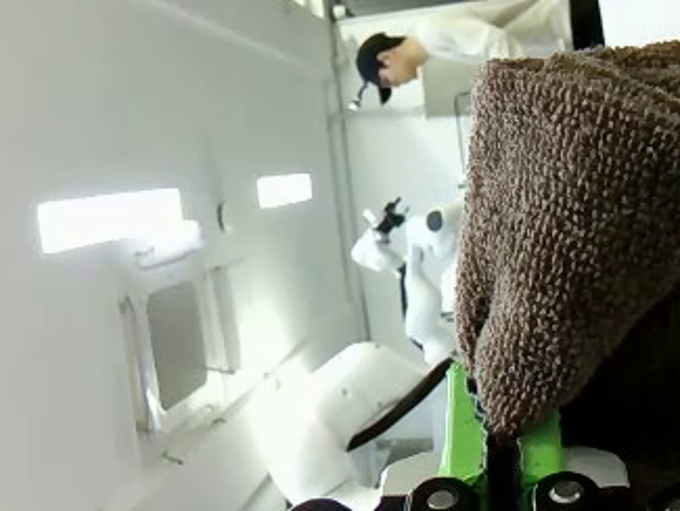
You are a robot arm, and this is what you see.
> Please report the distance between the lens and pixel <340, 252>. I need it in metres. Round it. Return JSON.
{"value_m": 5.8}
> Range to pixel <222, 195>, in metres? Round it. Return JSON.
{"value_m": 3.9}
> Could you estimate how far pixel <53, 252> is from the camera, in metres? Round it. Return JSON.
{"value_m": 2.5}
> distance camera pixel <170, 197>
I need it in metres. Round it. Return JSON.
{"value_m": 3.4}
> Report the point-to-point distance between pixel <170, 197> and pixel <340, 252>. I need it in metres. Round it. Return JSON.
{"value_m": 2.5}
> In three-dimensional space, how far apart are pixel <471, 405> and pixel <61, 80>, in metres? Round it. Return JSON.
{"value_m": 2.8}
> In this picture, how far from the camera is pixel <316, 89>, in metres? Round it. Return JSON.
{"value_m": 5.6}
